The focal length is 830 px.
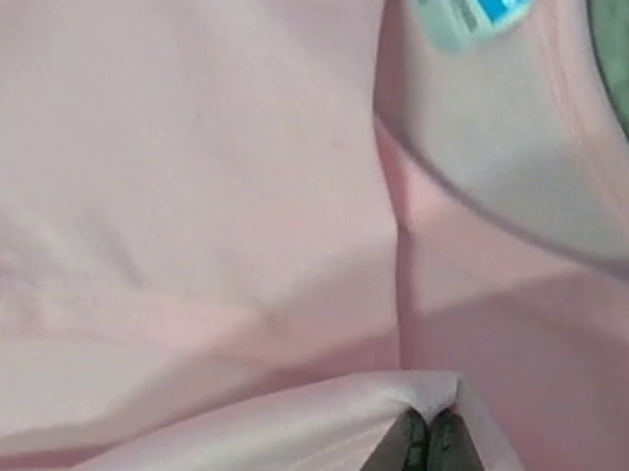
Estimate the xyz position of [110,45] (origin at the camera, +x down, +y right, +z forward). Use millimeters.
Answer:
(-45, -48, 219)

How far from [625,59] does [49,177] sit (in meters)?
0.151

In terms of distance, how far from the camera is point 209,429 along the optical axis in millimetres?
239

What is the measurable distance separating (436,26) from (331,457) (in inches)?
4.64

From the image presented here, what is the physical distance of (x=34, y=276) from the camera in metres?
0.248

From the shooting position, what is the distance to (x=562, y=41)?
0.178 m

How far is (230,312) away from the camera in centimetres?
22.9

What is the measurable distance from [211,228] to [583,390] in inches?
4.10

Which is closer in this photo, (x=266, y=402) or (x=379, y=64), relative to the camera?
(x=379, y=64)

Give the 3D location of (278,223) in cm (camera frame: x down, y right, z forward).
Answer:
(-0.3, -0.8, 21.6)

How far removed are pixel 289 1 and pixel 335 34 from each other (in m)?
0.013

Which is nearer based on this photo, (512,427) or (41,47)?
(512,427)

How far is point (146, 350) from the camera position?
24.3 cm

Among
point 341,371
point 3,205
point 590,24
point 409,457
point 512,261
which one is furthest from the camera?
point 3,205

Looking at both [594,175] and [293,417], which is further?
[293,417]

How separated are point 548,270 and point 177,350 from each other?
0.350 feet

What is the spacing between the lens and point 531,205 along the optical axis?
19.0 centimetres

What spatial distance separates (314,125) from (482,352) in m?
0.069

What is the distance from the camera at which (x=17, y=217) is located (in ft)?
0.800

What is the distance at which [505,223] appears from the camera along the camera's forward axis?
19.4cm

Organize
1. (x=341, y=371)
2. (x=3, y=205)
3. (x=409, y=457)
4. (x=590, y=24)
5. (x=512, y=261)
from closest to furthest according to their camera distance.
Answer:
(x=409, y=457) → (x=590, y=24) → (x=512, y=261) → (x=341, y=371) → (x=3, y=205)

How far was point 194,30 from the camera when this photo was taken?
0.688ft

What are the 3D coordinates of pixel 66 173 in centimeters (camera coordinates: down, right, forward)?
(-1.5, -6.4, 23.4)
